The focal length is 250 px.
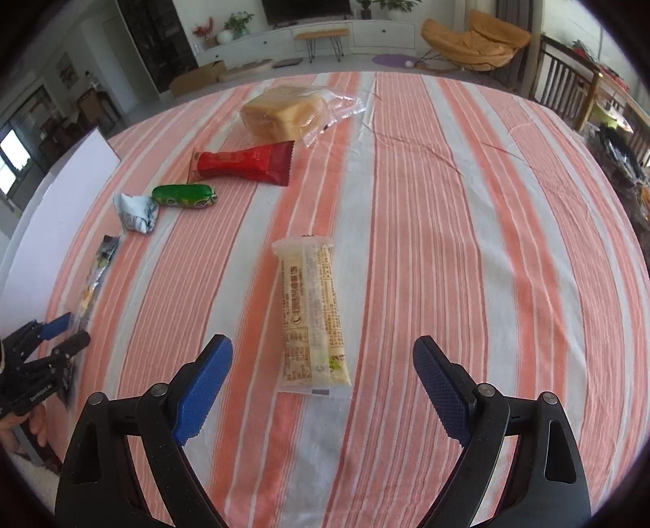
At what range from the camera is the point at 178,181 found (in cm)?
25.4

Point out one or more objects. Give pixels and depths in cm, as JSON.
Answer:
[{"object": "pale wafer pack", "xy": [310, 308], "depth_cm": 14.4}, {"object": "striped table", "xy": [447, 244], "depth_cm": 16.4}]

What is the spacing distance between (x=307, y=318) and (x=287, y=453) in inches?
3.35

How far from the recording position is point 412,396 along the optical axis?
123 millimetres

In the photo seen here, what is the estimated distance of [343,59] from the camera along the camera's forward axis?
5.595ft

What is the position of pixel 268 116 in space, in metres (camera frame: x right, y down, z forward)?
(-0.052, -0.149, 0.211)

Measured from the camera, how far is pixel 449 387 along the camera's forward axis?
0.235 ft

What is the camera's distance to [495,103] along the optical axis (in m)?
0.264

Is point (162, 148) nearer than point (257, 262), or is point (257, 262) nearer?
point (257, 262)

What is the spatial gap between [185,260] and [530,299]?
0.907 ft

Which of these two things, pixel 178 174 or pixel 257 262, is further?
pixel 178 174

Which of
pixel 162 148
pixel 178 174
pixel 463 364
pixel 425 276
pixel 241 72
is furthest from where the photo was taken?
pixel 241 72

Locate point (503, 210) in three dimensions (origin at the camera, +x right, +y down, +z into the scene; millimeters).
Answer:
(158, -50, 170)

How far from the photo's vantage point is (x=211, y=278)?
180 mm

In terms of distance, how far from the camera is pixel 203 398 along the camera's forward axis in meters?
0.075

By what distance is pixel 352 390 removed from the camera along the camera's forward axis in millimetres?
130

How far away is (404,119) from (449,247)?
18.2cm

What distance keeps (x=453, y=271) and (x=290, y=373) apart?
4.87 inches
